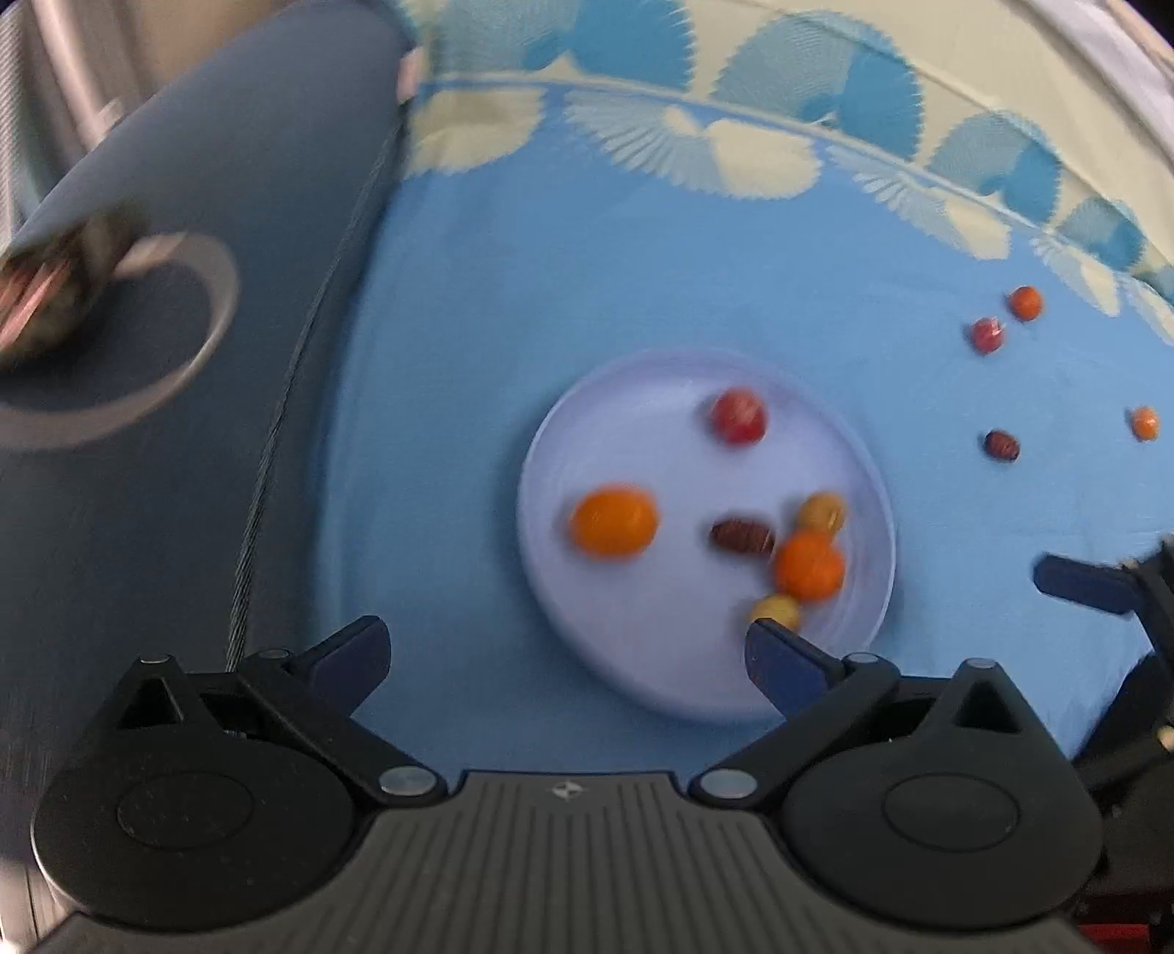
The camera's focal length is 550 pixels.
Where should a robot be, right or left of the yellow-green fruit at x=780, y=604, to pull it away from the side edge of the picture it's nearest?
Left
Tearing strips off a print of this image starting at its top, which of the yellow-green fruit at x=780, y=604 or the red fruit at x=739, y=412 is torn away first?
The red fruit
